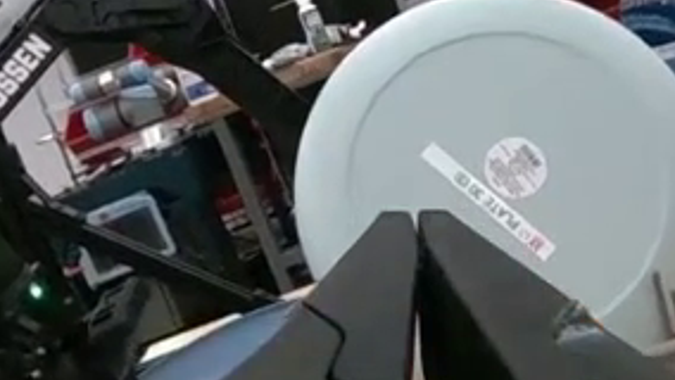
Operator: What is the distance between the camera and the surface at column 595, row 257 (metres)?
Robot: 0.404 m
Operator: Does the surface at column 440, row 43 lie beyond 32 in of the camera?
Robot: no
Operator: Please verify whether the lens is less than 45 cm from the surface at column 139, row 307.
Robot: no
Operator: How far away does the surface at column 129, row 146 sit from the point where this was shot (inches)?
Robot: 121.4 in
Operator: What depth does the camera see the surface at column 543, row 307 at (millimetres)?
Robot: 75 mm
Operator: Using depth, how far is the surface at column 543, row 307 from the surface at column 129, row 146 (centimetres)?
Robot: 313.3 cm
